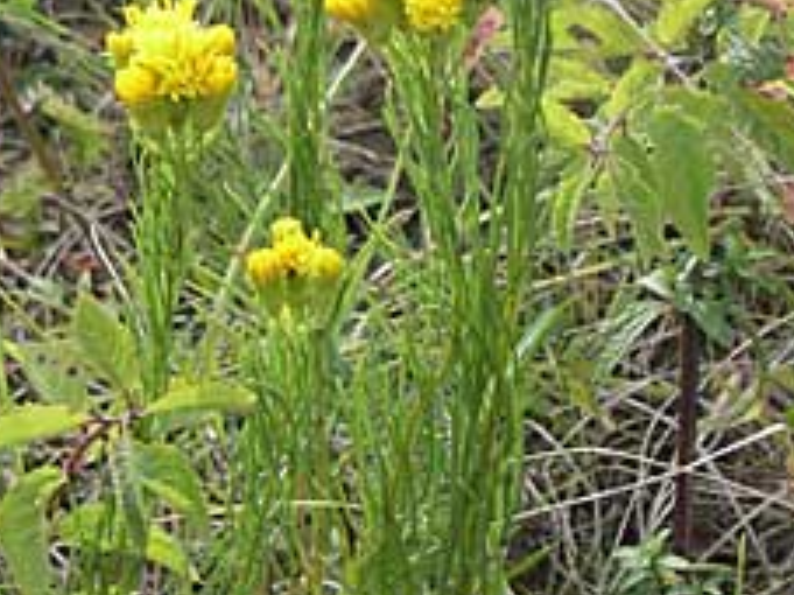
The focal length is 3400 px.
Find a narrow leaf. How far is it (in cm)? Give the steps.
Position in the image: (683, 176)
Edge pixels: (666, 110), (704, 260)
Size in pixels = √((704 − 666)² + (260 − 110)²) = 155 px
True size ≈ 4.0 cm
Depth = focal length × true size ÷ size in pixels = 3400 × 4.0 ÷ 155 = 87.7 cm
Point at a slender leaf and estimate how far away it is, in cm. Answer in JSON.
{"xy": [19, 428], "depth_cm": 81.9}
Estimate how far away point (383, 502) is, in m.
0.861
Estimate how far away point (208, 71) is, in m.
0.831
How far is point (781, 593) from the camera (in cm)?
104.2
